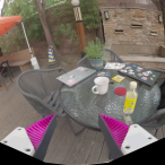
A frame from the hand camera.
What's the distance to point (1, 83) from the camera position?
The camera is separated from point (1, 83) by 292 centimetres.
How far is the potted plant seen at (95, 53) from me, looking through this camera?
The potted plant seen at (95, 53) appears at a camera distance of 92 centimetres.
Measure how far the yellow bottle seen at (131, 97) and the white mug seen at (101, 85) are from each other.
The yellow bottle seen at (131, 97) and the white mug seen at (101, 85) are 21 centimetres apart.
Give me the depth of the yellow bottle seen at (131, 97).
From the lens, the yellow bottle seen at (131, 97) is about 43 centimetres away.
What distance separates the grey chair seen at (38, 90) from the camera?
The grey chair seen at (38, 90) has a depth from the camera of 119 centimetres.
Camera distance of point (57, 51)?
Point (57, 51) appears at a camera distance of 373 centimetres.
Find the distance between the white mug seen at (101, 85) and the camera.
The white mug seen at (101, 85) has a depth from the camera of 60 centimetres.
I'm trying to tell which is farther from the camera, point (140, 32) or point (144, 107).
Of the pair point (140, 32) and point (144, 107), the one farther out is point (140, 32).
